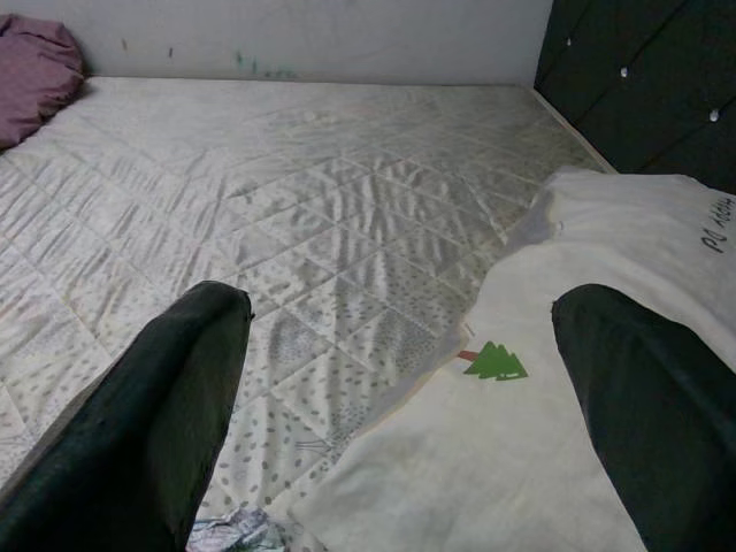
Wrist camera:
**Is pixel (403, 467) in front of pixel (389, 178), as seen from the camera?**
yes

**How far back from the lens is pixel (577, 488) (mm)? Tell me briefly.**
Somewhere near 308 mm.

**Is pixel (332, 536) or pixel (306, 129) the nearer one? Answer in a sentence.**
Pixel (332, 536) is closer to the camera.

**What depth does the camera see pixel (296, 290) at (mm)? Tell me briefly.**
Somewhere near 622 mm.

